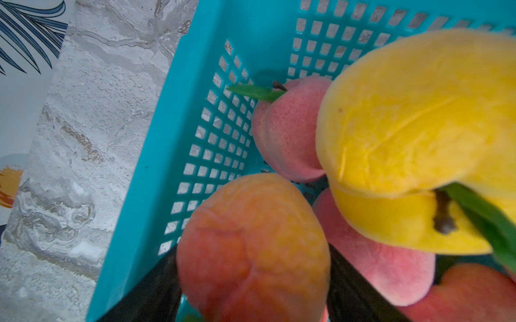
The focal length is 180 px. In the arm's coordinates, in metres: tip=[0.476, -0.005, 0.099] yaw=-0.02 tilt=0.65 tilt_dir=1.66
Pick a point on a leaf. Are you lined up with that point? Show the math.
Leaf: at (260, 93)
Spot straight below the gripper: (254, 254)
Offset right in the picture ≈ 0.004 m
Offset up in the picture ≈ 0.092 m
Picture right, in the arm's axes = (cos(yaw), sin(yaw)) = (cos(-0.02), sin(-0.02)) = (1.000, -0.020)
Picture up, in the arm's axes = (-sin(yaw), cos(yaw)) = (0.020, 1.000)
Move = offset right * picture right + offset up * picture up = 0.004 * (1.000, -0.020) + 0.092 * (0.020, 1.000) = (0.006, 0.092) m
Target = tip + move = (0.476, -0.005) + (0.006, 0.092) = (0.482, 0.087) m
Length of the move = sqrt(0.006^2 + 0.092^2) = 0.092 m
Lined up (within 0.02 m)? 0.092 >= 0.02, so no
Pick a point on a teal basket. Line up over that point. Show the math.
Teal basket: at (262, 41)
Spot straight below the gripper: (254, 254)
Offset right in the picture ≈ 0.005 m
Offset up in the picture ≈ 0.131 m
Picture right, in the arm's axes = (cos(yaw), sin(yaw)) = (cos(-0.02), sin(-0.02)) = (1.000, -0.020)
Picture up, in the arm's axes = (-sin(yaw), cos(yaw)) = (0.020, 1.000)
Move = offset right * picture right + offset up * picture up = 0.005 * (1.000, -0.020) + 0.131 * (0.020, 1.000) = (0.008, 0.131) m
Target = tip + move = (0.476, -0.005) + (0.008, 0.131) = (0.484, 0.126) m
Length of the move = sqrt(0.008^2 + 0.131^2) = 0.131 m
Lined up before moving (within 0.02 m)? 0.131 >= 0.02, so no
